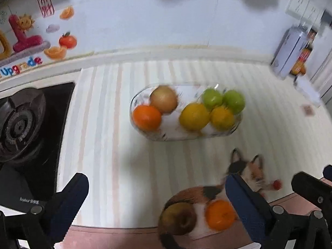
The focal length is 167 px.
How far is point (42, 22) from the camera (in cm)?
33.4
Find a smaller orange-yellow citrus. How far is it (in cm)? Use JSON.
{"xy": [222, 117], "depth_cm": 34.8}
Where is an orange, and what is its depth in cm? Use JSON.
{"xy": [147, 117], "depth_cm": 34.3}
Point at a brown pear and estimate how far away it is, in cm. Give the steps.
Location: (163, 103)
Edge pixels: (153, 90), (176, 107)
Span in pixels = √((176 − 153)² + (107 − 90)²) = 29 px
Actual span ≈ 6.5 cm
Distance from the camera = focal length × actual span / span in pixels = 167 × 6.5 / 29 = 37.4 cm
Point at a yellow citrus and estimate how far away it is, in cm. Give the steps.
Location: (194, 116)
Edge pixels: (183, 128), (205, 106)
Span in pixels = √((205 − 183)² + (128 − 106)²) = 31 px
Actual span ≈ 6.8 cm
Distance from the camera = focal length × actual span / span in pixels = 167 × 6.8 / 31 = 36.6 cm
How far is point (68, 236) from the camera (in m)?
0.267
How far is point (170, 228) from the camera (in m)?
0.250
